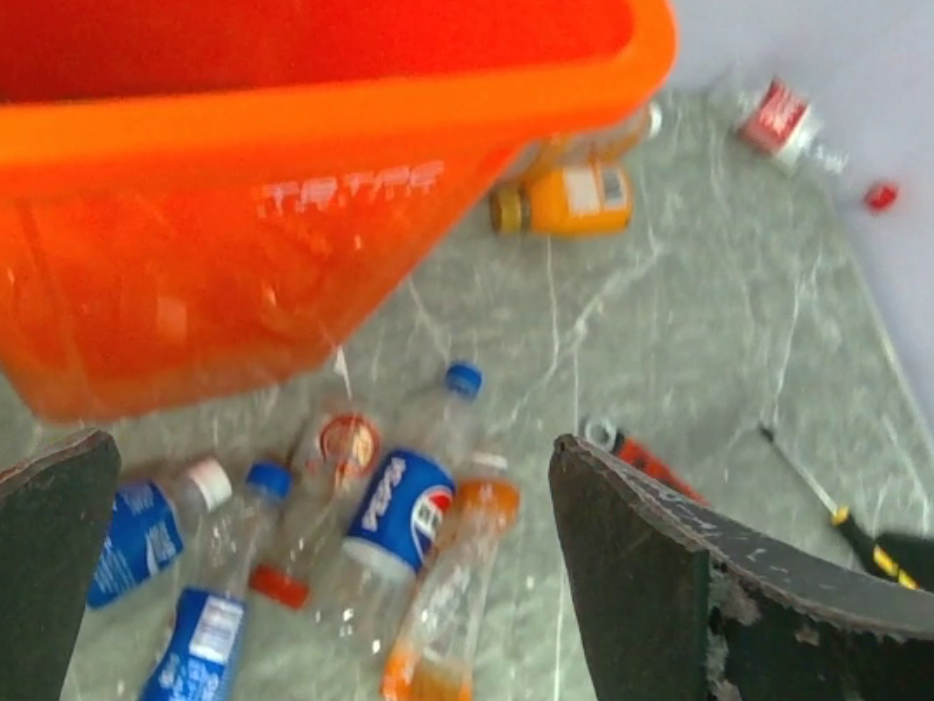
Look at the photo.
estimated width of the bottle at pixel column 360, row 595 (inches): 2.2
